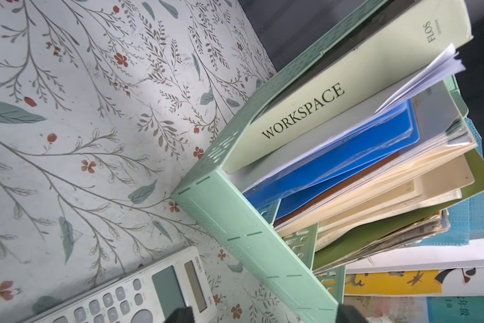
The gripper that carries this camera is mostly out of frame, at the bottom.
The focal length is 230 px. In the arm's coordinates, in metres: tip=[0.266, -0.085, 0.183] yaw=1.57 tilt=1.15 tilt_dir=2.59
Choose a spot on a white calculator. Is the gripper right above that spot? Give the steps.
White calculator: at (78, 320)
Going straight down, the gripper lands at: (121, 308)
Offset right in the image ≈ -0.027 m
Offset up in the image ≈ -0.007 m
Image right, in the arm's axes = (cos(yaw), sin(yaw)) = (cos(1.57), sin(1.57)) = (0.001, 1.000)
Image up, in the arm's axes = (-sin(yaw), cos(yaw)) = (-1.000, 0.001)
Move = offset right × image right + offset up × image up = -0.027 × (0.001, 1.000) + (-0.007) × (-1.000, 0.001) = (0.007, -0.027) m
New position = tip + move = (0.266, -0.085) + (0.007, -0.027) = (0.273, -0.112) m
Length of the move = √(0.007² + (-0.027)²) = 0.028 m
Lined up (within 0.02 m)? 0.028 ≥ 0.02, so no
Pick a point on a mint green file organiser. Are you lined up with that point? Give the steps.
Mint green file organiser: at (253, 239)
Going straight down, the gripper lands at: (121, 308)
Offset right in the image ≈ 0.109 m
Offset up in the image ≈ 0.065 m
Image right, in the arm's axes = (cos(yaw), sin(yaw)) = (cos(1.57), sin(1.57)) = (0.001, 1.000)
Image up, in the arm's axes = (-sin(yaw), cos(yaw)) = (-1.000, 0.001)
Move = offset right × image right + offset up × image up = 0.109 × (0.001, 1.000) + 0.065 × (-1.000, 0.001) = (-0.065, 0.109) m
New position = tip + move = (0.266, -0.085) + (-0.065, 0.109) = (0.201, 0.024) m
Length of the move = √((-0.065)² + 0.109²) = 0.127 m
Lined up (within 0.02 m)? 0.127 ≥ 0.02, so no
